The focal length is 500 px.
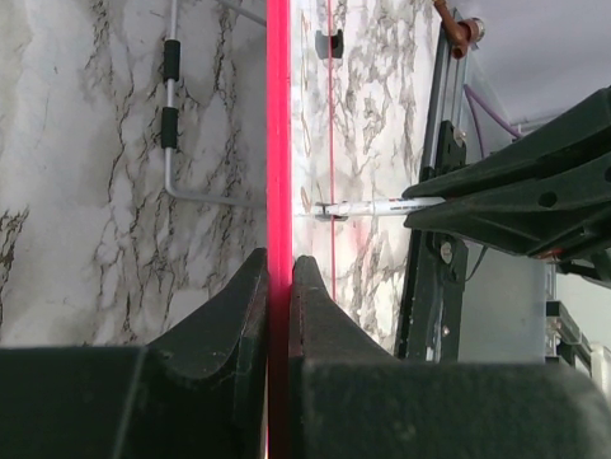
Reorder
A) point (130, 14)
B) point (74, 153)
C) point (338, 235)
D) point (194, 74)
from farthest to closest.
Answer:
1. point (338, 235)
2. point (194, 74)
3. point (130, 14)
4. point (74, 153)

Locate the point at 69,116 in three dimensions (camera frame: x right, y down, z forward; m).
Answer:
(-0.131, -0.063, 0.271)

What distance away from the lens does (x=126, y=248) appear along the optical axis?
0.291m

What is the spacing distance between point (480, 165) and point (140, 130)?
0.205 m

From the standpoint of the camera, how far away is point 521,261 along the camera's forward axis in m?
0.901

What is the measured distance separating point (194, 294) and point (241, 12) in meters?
0.223

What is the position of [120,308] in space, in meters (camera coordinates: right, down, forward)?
(-0.106, 0.045, 0.285)

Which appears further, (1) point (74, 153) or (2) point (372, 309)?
(2) point (372, 309)

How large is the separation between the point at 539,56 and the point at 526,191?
0.667m

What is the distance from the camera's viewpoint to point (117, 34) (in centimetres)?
29.9

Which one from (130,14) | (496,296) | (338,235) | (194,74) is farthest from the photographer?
(496,296)

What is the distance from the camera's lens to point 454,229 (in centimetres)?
29.9

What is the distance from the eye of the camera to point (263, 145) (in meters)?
0.394

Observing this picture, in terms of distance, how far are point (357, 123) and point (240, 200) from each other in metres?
0.197

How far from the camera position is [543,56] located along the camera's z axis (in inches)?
31.80

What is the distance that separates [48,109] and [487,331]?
64.8 cm

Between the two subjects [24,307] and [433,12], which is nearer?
[24,307]

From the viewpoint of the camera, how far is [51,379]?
3.5cm

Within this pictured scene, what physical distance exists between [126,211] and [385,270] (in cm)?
30.3

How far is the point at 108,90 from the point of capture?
29.1 centimetres

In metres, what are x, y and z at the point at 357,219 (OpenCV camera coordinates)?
(0.051, -0.010, 0.492)

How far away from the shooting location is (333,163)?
0.469 meters
